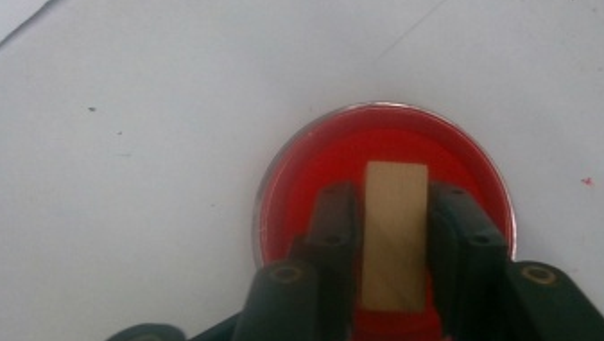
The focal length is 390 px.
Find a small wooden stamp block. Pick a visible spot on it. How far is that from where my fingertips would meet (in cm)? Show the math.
Where the fingertips would meet: pixel (388, 232), depth ≈ 11.2 cm
Small wooden stamp block: pixel (395, 232), depth ≈ 9.6 cm
Ahead = object depth − fingertip depth = 9.6 − 11.2 = -1.6 cm
Right of the fingertips ≈ 0.0 cm
Down from the fingertips ≈ -0.1 cm
Straight-line distance = √(ahead² + right² + down²) = √((-1.6)² + 0.0² + (-0.1)²) = 1.6 cm
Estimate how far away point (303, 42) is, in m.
0.138
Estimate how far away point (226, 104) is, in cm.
13.2
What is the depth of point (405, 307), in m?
0.094
